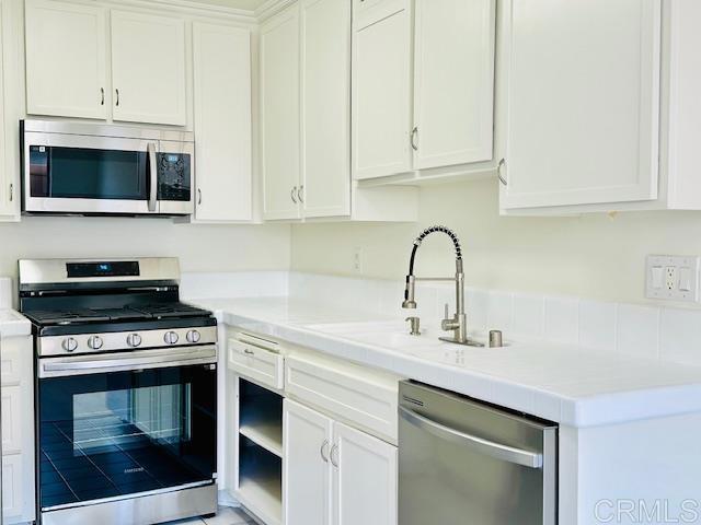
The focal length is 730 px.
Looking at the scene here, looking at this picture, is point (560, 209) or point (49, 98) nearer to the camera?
point (560, 209)

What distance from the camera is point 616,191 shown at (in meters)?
1.73

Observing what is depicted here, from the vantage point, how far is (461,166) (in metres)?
2.29

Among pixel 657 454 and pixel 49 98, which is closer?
pixel 657 454

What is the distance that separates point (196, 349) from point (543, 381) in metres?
1.92

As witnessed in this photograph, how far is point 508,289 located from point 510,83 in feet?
2.54

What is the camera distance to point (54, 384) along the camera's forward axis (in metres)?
2.92

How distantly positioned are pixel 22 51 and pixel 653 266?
2.73m

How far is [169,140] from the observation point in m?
3.47

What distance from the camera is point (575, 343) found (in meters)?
2.22

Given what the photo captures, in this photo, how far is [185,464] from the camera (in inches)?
127

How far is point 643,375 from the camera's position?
5.74ft

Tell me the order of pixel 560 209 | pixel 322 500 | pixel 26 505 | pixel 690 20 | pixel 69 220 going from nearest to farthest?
pixel 690 20 → pixel 560 209 → pixel 322 500 → pixel 26 505 → pixel 69 220

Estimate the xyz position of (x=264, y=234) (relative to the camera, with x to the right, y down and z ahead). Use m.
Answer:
(-0.49, -0.16, 4.10)

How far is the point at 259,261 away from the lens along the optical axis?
409cm

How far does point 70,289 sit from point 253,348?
3.58 feet

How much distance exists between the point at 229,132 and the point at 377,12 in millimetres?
1260

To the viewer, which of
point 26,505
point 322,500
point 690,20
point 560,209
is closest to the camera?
point 690,20

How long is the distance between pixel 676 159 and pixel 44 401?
2459 mm

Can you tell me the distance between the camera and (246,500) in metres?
3.16

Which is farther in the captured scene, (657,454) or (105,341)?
(105,341)

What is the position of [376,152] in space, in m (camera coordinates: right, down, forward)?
(0.10, -0.41, 2.71)

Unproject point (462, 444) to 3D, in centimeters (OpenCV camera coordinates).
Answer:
(27, 44, 176)
